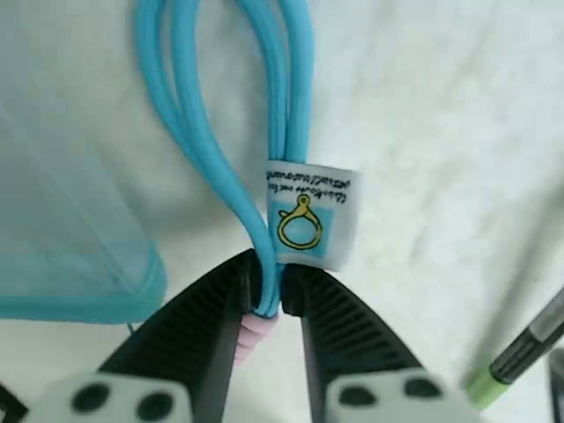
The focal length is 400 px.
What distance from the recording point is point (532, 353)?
0.159 metres

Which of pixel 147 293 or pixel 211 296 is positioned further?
pixel 147 293

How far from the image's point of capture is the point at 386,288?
161 mm

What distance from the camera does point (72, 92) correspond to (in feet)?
0.374

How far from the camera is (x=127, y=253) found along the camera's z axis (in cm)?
15.5

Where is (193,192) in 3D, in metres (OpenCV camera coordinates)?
(-0.033, -0.007, 0.137)

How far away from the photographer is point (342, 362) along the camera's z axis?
0.087 meters

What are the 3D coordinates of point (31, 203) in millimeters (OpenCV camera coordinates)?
(-93, -3, 143)

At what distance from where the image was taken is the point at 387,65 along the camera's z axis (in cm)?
10.4

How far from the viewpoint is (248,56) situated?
0.109m

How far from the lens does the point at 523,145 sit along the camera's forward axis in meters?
0.117

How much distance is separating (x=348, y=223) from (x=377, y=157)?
23 mm

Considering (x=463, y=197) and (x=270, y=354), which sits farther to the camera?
(x=270, y=354)

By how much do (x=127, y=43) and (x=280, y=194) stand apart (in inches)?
2.24

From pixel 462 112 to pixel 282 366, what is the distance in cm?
14.9

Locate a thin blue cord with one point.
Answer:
(221,172)

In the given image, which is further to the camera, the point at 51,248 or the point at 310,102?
the point at 51,248

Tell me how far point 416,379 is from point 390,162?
0.066m
